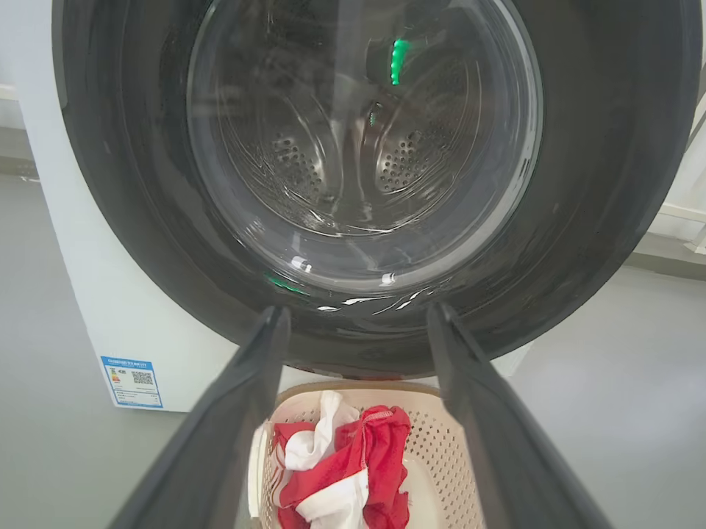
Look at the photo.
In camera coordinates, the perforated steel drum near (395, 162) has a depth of 37.7 centimetres.
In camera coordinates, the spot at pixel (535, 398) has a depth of 70.6 centimetres.
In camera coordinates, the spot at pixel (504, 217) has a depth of 34.6 centimetres.
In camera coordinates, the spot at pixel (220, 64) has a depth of 30.0 centimetres.
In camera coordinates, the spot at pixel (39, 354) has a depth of 61.6 centimetres.
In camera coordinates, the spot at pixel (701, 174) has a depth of 124.1 centimetres.
